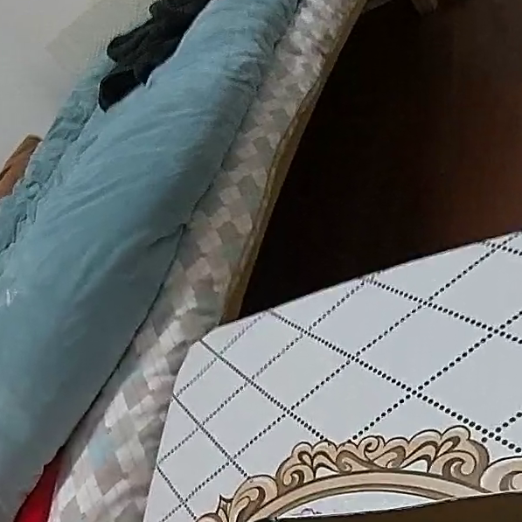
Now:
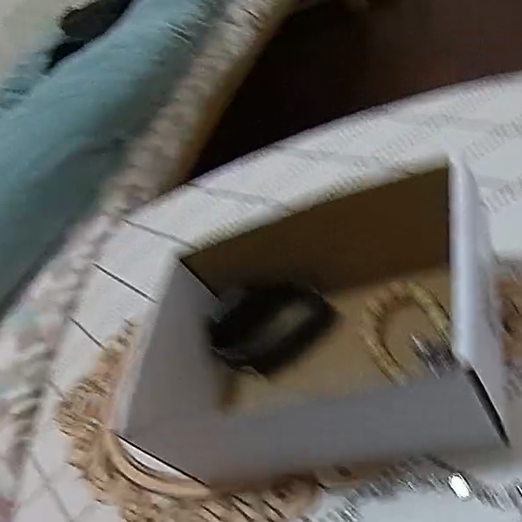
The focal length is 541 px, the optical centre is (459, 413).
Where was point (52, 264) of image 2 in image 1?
[125, 385]
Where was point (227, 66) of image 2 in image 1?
[294, 107]
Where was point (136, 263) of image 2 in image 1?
[222, 413]
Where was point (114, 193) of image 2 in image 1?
[185, 290]
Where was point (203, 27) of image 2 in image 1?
[262, 65]
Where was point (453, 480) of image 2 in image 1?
out of view
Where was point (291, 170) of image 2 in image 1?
[395, 320]
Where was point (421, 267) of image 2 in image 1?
out of view
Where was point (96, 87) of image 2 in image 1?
[145, 166]
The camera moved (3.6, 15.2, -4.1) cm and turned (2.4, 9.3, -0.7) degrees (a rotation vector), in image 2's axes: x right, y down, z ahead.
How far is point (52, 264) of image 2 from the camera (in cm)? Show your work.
Same point in image 1: (125, 385)
Lens distortion: too large to triangulate
Depth ~ 46.5 cm
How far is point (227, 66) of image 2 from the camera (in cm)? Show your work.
Same point in image 1: (294, 107)
Lens distortion: too large to triangulate
Depth ~ 75.4 cm
